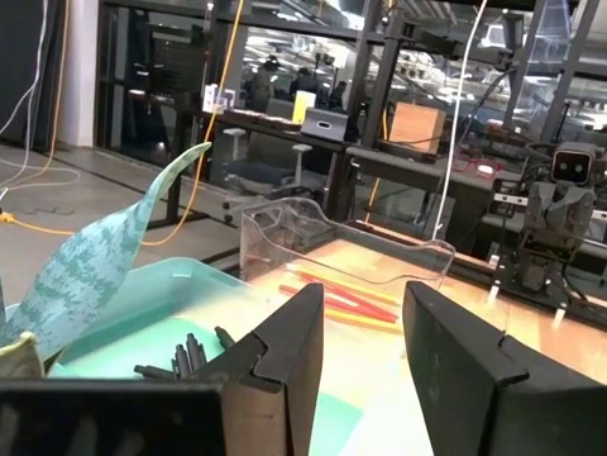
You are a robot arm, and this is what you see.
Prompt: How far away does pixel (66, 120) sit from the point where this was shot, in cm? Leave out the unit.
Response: 454.8

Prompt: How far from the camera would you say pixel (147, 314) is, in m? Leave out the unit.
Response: 0.430

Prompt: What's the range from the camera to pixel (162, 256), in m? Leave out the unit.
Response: 2.648

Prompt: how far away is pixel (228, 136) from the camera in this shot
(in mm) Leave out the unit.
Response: 3640

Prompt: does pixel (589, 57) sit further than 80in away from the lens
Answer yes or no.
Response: Yes

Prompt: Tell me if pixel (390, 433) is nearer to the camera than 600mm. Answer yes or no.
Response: Yes

